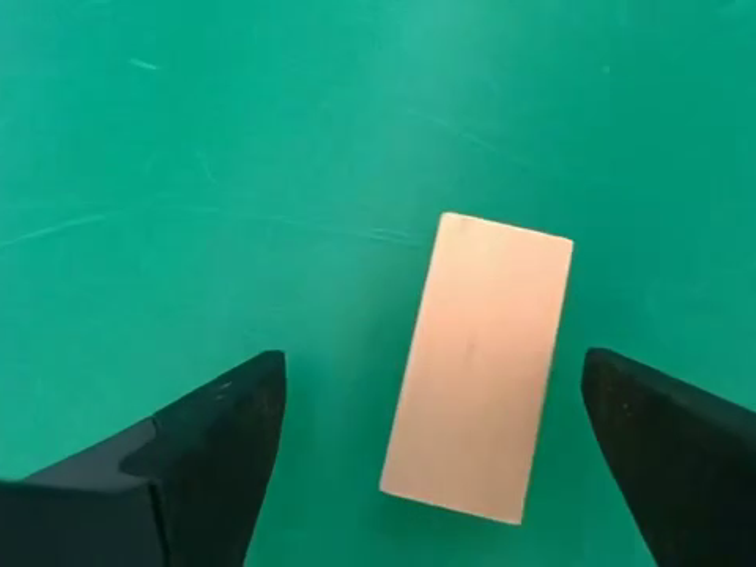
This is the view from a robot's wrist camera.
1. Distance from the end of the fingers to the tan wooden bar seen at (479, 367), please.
0.5 inches.
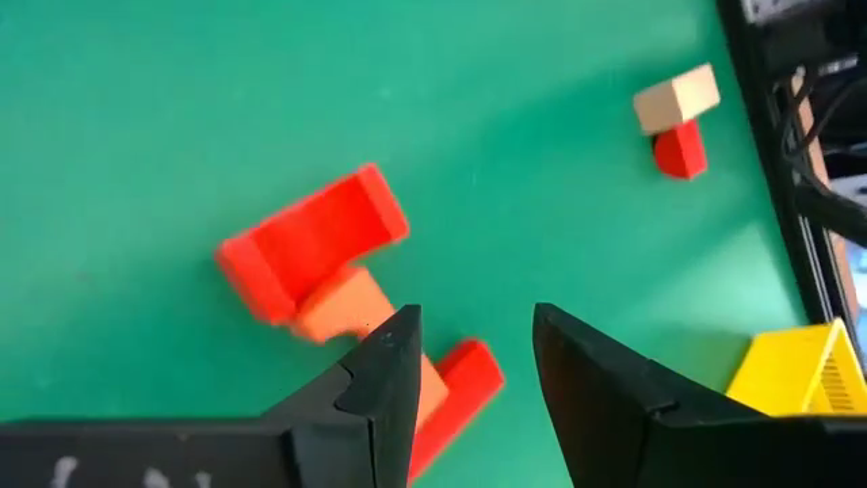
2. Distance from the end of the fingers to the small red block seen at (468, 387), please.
3.7 inches.
